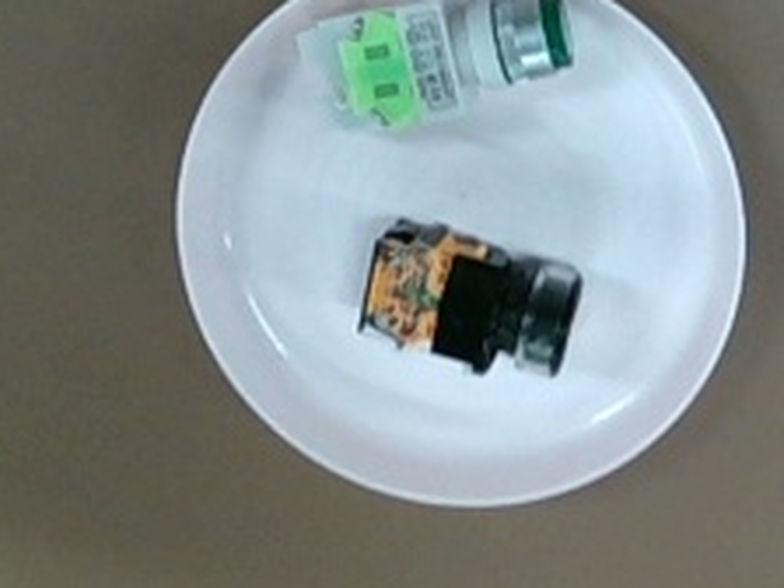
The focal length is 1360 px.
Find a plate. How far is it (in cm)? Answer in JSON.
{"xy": [593, 166], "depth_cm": 44.2}
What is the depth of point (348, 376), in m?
0.47
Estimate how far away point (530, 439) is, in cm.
46.4
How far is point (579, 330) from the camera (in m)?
0.46
